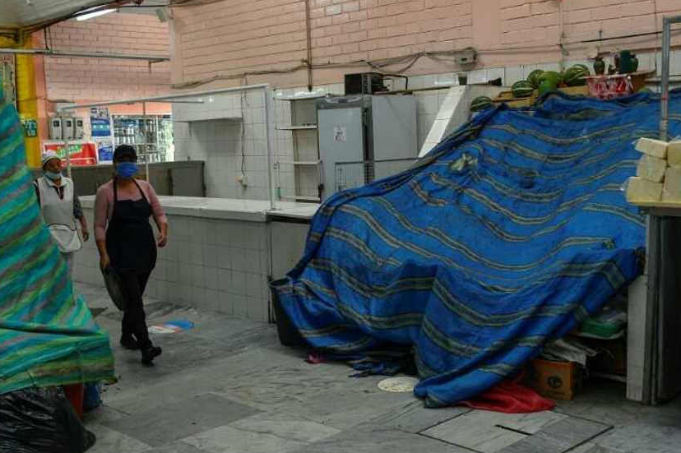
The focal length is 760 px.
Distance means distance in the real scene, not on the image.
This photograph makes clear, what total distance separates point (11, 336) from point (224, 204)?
3519 millimetres

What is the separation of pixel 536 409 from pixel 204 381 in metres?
2.17

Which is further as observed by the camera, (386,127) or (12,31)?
(12,31)

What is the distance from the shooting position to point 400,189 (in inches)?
223

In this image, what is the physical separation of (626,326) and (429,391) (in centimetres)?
119

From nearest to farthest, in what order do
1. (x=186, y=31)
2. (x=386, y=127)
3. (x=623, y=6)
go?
(x=623, y=6) < (x=386, y=127) < (x=186, y=31)

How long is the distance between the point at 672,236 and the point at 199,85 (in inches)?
340

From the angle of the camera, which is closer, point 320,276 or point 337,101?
point 320,276

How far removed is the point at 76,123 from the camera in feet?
47.2

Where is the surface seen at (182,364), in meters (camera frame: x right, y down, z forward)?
(-1.12, 0.99, 5.51)

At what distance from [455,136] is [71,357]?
3.36m

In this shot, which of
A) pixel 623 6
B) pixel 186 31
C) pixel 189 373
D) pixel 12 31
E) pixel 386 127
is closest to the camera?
pixel 189 373

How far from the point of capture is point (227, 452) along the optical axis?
387 centimetres

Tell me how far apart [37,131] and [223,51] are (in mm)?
5082

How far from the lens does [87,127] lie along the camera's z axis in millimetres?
14683

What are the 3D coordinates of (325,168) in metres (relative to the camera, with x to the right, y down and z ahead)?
(-0.17, -0.65, 8.58)

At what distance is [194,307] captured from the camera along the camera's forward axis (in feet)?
23.7

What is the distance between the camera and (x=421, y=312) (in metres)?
4.81

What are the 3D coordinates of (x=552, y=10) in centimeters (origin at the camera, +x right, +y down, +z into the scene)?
(205, -210, 729)

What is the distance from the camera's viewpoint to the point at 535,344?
13.8 ft

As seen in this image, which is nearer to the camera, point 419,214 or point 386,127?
point 419,214

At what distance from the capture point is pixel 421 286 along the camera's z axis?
15.8ft

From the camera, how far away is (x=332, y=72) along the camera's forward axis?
9502 mm
